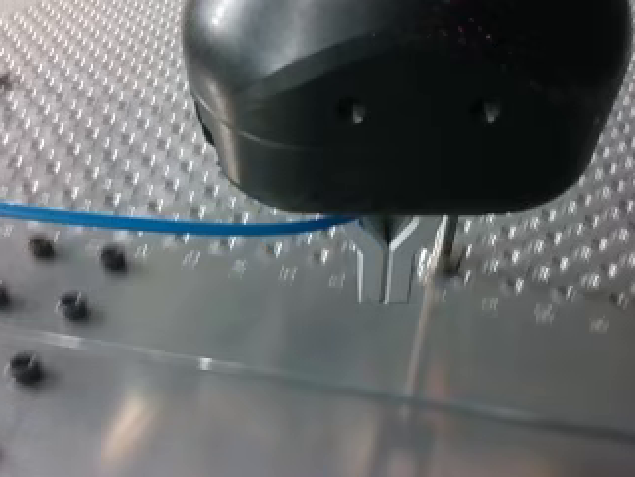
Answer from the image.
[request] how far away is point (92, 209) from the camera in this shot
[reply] ~27.3 cm
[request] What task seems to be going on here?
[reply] Possibly handling or routing a cable
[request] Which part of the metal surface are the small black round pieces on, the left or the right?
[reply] The small black round pieces are on the left part of the metal surface.
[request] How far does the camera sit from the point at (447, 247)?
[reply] ~24.4 cm
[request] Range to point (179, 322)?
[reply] ~21.4 cm
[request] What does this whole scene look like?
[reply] A dark, rounded gripper housing hangs over a shiny metal surface with rows of small bumps or holes across its upper part. A blue cable or tube comes in from the left, and a pale Y-shaped piece sits below the housing. Several small black round pieces are on the smoother metal at the left.
